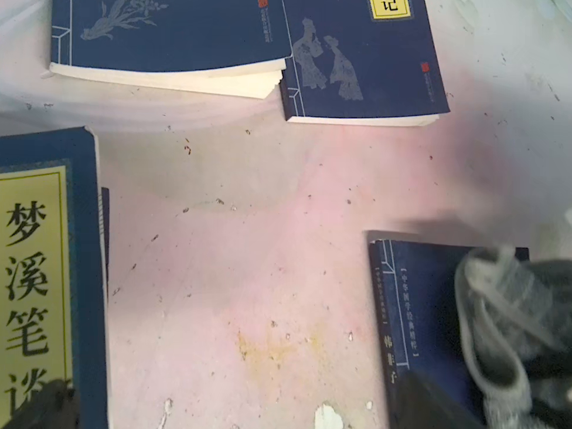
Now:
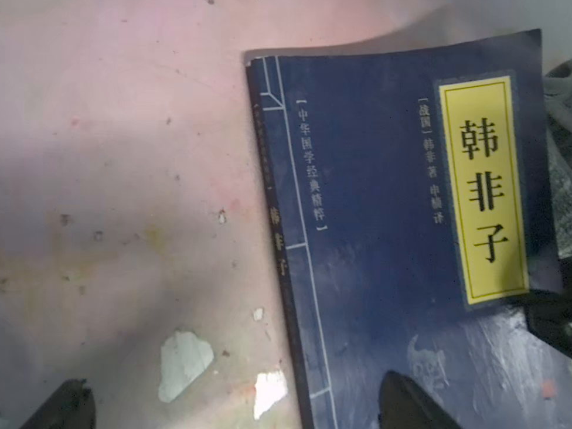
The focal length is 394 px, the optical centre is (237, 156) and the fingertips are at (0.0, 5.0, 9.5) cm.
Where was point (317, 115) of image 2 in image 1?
[412, 279]
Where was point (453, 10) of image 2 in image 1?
[500, 208]
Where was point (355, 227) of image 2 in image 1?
[434, 357]
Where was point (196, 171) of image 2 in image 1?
[338, 305]
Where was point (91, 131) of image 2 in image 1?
[287, 275]
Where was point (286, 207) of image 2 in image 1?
[395, 337]
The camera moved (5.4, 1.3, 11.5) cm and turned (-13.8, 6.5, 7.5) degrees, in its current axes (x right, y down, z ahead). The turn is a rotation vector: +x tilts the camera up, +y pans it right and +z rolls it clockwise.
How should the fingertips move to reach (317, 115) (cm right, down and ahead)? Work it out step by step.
In image 1: (412, 279)
Lens distortion: small, but non-square pixels can throw off triangulation
Depth ≈ 15.4 cm
Right of the camera = (x - centre x) · depth / focal length = (317 - 237) · 15.4 / 394 = 3.1 cm
Down from the camera = (y - centre y) · depth / focal length = (115 - 156) · 15.4 / 394 = -1.6 cm
Offset = (right, down, depth) - fingertips = (3.1, -1.6, 15.4) - (0.0, 5.0, 9.5) = (3.1, -6.6, 5.9) cm
Between the fingers? no
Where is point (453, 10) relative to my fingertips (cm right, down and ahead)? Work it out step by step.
In image 1: (500, 208)
Lens distortion: small, but non-square pixels can throw off triangulation
Depth ≈ 22.7 cm
Right of the camera ≈ 12.5 cm
Down from the camera ≈ -7.9 cm
Offset = (right, down, depth) - fingertips = (12.5, -7.9, 22.7) - (0.0, 5.0, 9.5) = (12.5, -12.9, 13.2) cm
Between the fingers? no
